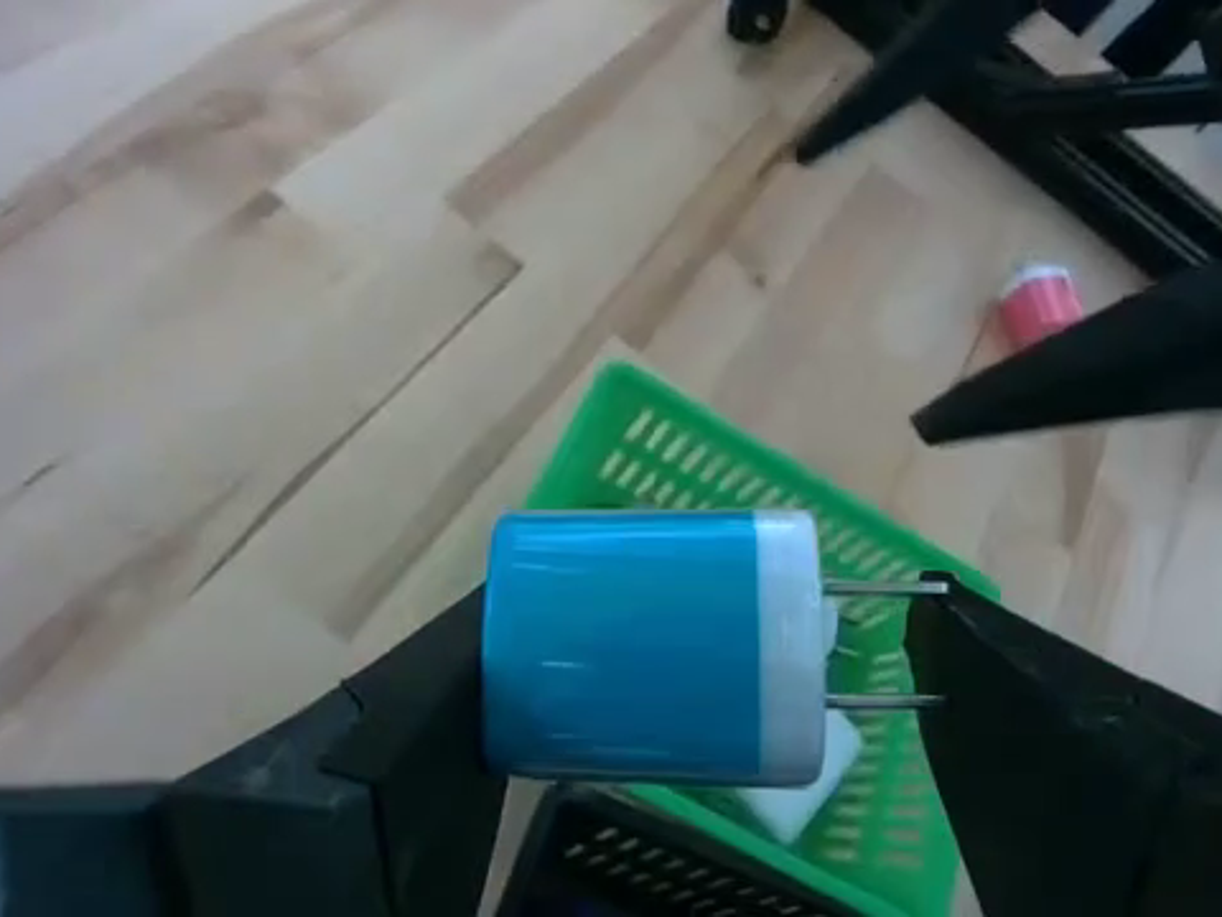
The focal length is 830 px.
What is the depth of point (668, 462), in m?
0.276
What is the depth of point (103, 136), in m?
0.286
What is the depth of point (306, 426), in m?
0.270
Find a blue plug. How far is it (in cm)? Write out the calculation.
Location: (660, 645)
Edges: (705, 786), (715, 511)
Size in pixels = sqrt((715 - 705)^2 + (786 - 511)^2) = 275 px
True size ≈ 2.7 cm
Depth = focal length * true size / size in pixels = 830 * 2.7 / 275 = 8.1 cm
